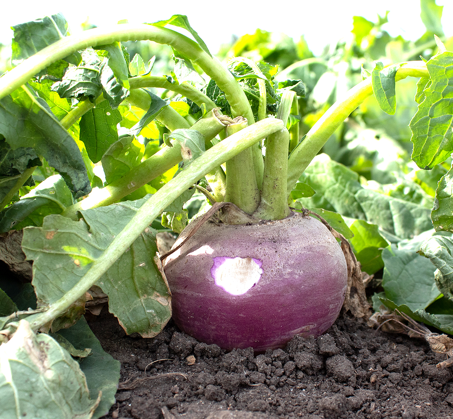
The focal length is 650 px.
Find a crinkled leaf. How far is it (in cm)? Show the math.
Position in the image: (87, 248)
Opposite edges: (26, 228), (170, 306)
Span in pixels = √((170 - 26)² + (306 - 228)²) = 164 px
Physical span ≈ 8.4 cm
Distance from the camera = focal length × physical span / span in pixels = 650 × 8.4 / 164 = 33.3 cm
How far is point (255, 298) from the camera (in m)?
0.36
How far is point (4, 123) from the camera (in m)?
0.33
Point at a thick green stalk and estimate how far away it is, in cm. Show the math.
Position in the image: (156, 210)
Opposite edges: (31, 326), (272, 117)
Span in pixels = √((272 - 31)² + (326 - 117)²) = 319 px
Physical span ≈ 15.9 cm
Distance from the camera = focal length × physical span / span in pixels = 650 × 15.9 / 319 = 32.4 cm
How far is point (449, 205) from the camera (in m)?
0.38
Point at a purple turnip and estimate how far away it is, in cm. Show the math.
Position in the image: (257, 281)
Opposite edges: (171, 290), (347, 273)
Span in pixels = √((347 - 171)² + (290 - 273)²) = 177 px
Physical span ≈ 10.1 cm
Distance from the camera = focal length × physical span / span in pixels = 650 × 10.1 / 177 = 37.1 cm
